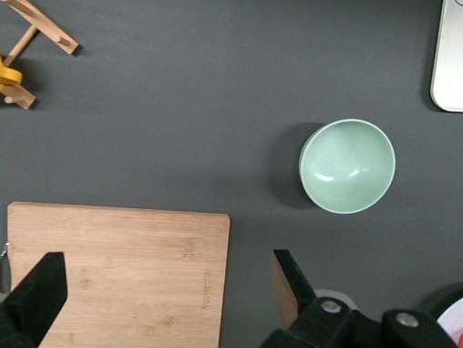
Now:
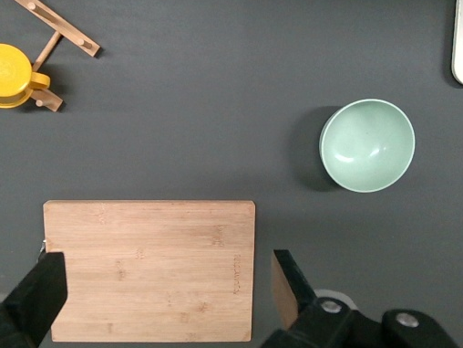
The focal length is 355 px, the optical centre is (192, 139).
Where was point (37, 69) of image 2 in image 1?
[9, 64]
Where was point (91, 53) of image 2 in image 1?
[68, 50]
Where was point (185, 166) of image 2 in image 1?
[160, 175]
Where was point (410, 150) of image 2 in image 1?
[390, 173]
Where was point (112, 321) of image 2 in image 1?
[74, 330]
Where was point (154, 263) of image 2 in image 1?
[121, 273]
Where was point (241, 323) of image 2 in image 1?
[208, 339]
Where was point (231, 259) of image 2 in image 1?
[201, 273]
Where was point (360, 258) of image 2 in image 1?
[333, 278]
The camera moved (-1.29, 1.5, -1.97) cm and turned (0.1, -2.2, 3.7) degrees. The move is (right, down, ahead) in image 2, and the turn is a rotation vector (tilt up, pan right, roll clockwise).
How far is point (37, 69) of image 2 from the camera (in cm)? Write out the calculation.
Match in image 1: (9, 64)
Lens distortion: small
Without the rotation = (9, 64) rotated by (-0.1, 2.2, -3.7) degrees = (22, 77)
Shift in x = 22 − 37 = -15 px
Pixels from centre = 22 − 192 = -170 px
Depth = (focal length × move right − pixels from centre × move ahead) ÷ shift = (355 × (-1.29) − (-170) × (-1.97)) ÷ (-15) = (-457.95 − 334.9) ÷ (-15) = -792.85 ÷ (-15) = 52.9 cm
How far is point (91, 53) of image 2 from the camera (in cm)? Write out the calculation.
Match in image 1: (68, 50)
Lens distortion: small
Without the rotation = (68, 50) rotated by (-0.1, 2.2, -3.7) degrees = (78, 59)
Shift in x = 78 − 91 = -13 px
Pixels from centre = 78 − 192 = -114 px
Depth = (focal length × move right − pixels from centre × move ahead) ÷ shift = (355 × (-1.29) − (-114) × (-1.97)) ÷ (-13) = (-457.95 − 224.58) ÷ (-13) = -682.53 ÷ (-13) = 52.5 cm
